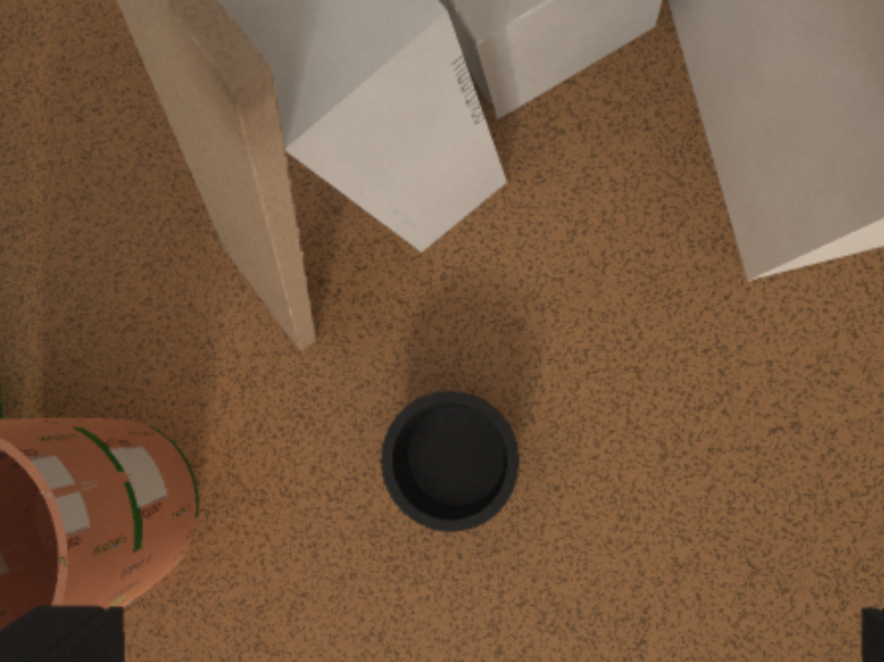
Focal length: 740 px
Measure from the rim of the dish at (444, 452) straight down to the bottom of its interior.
about 0.017 m
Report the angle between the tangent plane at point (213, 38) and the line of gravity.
about 70°
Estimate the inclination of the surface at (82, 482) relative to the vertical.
about 2°
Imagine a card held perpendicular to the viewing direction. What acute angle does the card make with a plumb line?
about 80°
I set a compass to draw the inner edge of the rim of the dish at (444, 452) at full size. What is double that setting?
about 0.043 m
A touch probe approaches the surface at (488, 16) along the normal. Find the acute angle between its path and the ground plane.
about 90°
